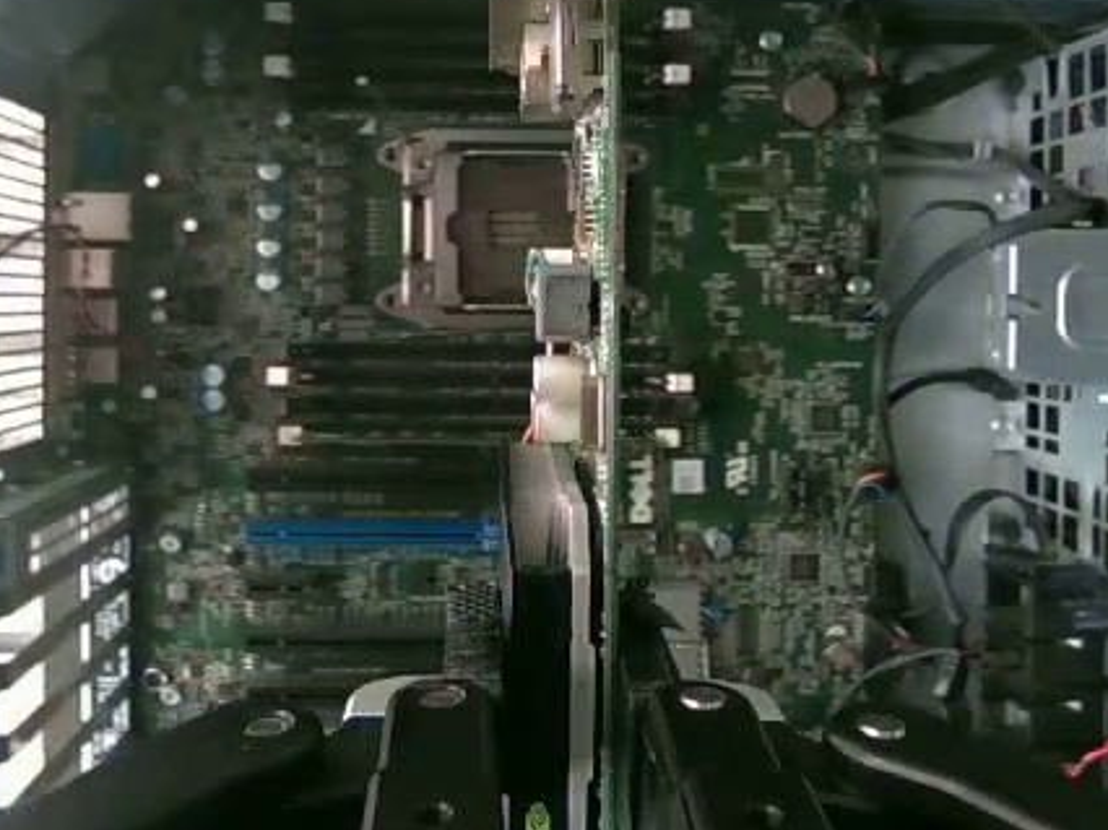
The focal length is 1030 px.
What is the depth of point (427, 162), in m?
0.39
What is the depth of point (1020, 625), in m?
0.33
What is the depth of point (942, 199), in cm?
41.1
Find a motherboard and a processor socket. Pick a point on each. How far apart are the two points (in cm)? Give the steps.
Motherboard: at (316, 196), depth ≈ 39.1 cm
Processor socket: at (485, 191), depth ≈ 39.1 cm
Gap across the image ≈ 6.4 cm
Depth gap = 39.1 - 39.1 = 0.0 cm
Distance = √(gap across the image² + depth gap²) = √(6.4² + 0.0²) = 6.4 cm
